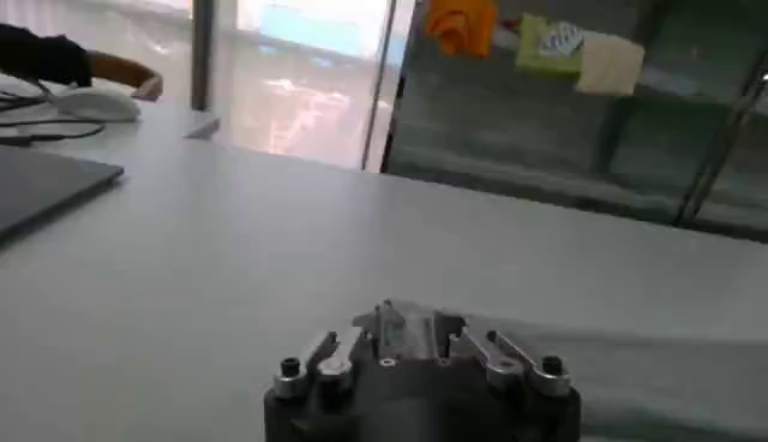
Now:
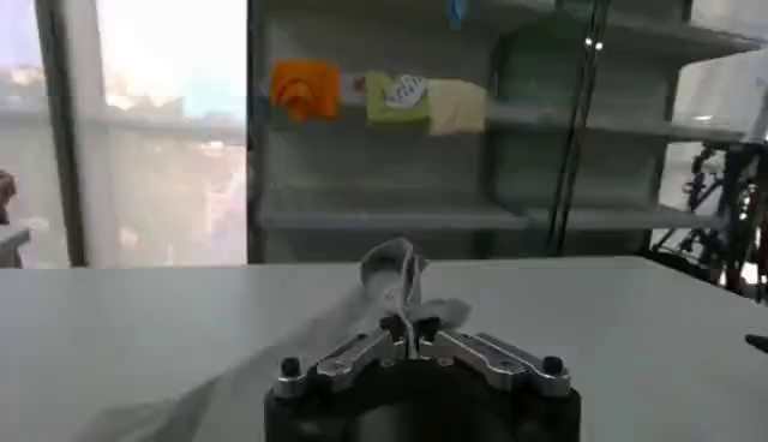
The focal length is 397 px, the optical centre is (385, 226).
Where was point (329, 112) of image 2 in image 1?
[480, 50]
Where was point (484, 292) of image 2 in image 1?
[669, 251]
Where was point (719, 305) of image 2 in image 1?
out of view
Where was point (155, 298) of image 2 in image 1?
[368, 192]
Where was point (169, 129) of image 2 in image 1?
[296, 50]
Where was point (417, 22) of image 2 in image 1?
out of view
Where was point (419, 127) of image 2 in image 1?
[566, 82]
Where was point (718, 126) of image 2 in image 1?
out of view
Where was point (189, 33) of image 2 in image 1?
out of view
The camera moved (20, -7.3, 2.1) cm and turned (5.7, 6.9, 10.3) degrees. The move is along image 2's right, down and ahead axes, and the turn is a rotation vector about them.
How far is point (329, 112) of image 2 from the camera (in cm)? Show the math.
Match in image 1: (480, 50)
Lens distortion: small
Corrected for the turn = (480, 50) rotated by (-5.7, -6.9, -10.3) degrees = (401, 89)
Parallax in x = 401 − 329 = 72 px
Pixels from centre = 401 − 385 = 16 px
Depth = (focal length × move right − pixels from centre × move ahead) ÷ parallax = (397 × 20 − 16 × 2.1) ÷ 72 = (7940 − 33.6) ÷ 72 = 7906.4 ÷ 72 = 109.8 cm
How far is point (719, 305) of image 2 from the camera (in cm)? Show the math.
Match in image 1: out of view, so can't triangulate
Depth ≈ 62.6 cm
